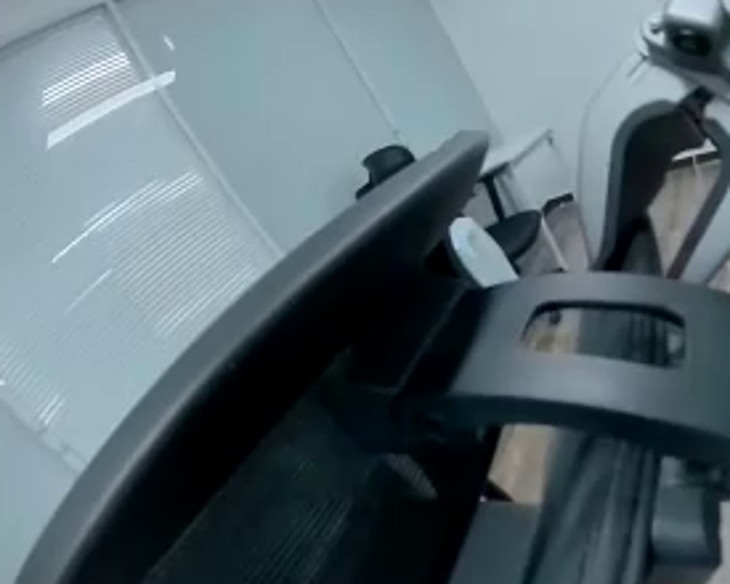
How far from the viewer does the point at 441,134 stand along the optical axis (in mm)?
3370

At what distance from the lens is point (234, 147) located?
2.336 metres

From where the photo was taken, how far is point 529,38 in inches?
130.73

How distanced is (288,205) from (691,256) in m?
2.422

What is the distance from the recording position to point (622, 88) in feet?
0.524

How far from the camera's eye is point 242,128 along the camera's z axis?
2386 millimetres

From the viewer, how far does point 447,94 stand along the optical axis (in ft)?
11.608

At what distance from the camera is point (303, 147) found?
8.492 feet

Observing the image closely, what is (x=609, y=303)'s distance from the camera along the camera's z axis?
121 millimetres

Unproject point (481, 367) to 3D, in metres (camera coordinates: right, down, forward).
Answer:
(0.034, 0.022, 0.119)

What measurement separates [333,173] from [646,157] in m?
2.598

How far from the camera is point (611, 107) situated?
0.165m

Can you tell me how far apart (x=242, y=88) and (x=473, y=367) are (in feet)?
8.811

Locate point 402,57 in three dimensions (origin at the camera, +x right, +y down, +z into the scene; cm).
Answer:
(16.0, -187.2, 327.7)

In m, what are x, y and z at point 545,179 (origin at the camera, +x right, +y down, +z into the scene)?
(1.495, -1.077, 3.410)
